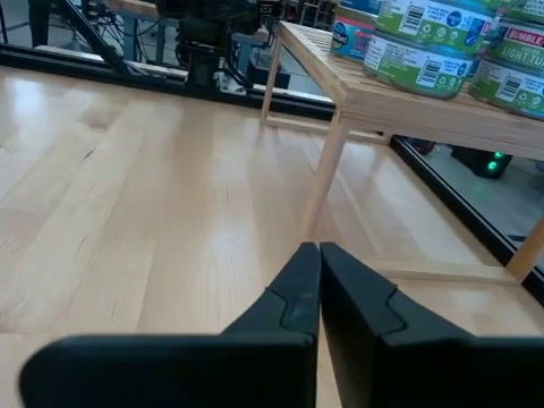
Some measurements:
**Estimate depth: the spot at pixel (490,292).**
Roughly 0.354 m

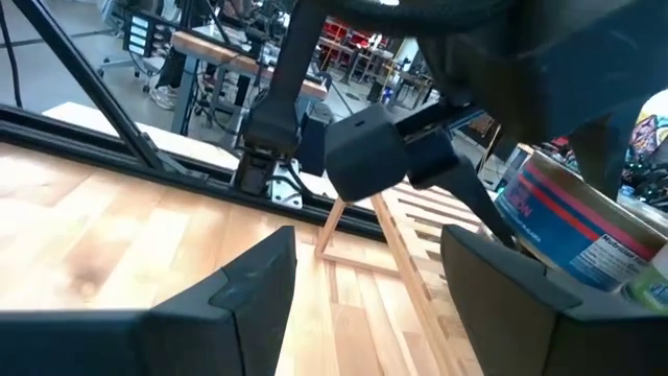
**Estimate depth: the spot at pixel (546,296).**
Roughly 0.062 m

